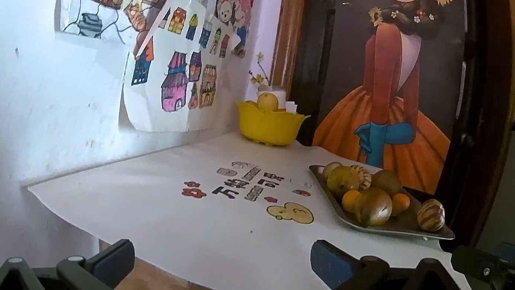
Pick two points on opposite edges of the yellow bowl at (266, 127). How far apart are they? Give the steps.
True size ≈ 16.7 cm
Opposite edges: (239, 119), (297, 132)
Size in pixels = √((297 − 239)² + (132 − 119)²) = 59 px
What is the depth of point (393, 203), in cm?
39.8
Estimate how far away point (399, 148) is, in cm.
94.0
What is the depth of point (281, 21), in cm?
78.8
